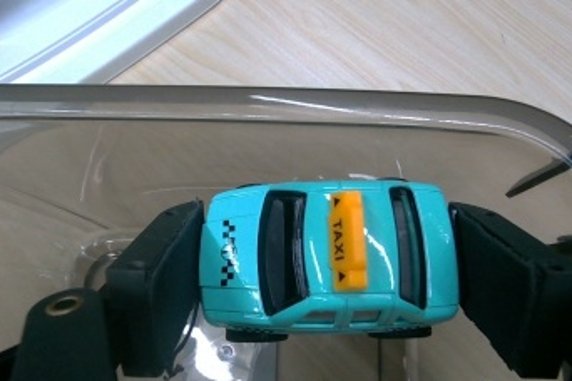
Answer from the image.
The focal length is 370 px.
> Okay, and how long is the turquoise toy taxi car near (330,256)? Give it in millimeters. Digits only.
57
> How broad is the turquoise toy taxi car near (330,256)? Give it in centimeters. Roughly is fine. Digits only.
3
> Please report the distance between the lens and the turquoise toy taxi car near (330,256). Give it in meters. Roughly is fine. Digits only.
0.08
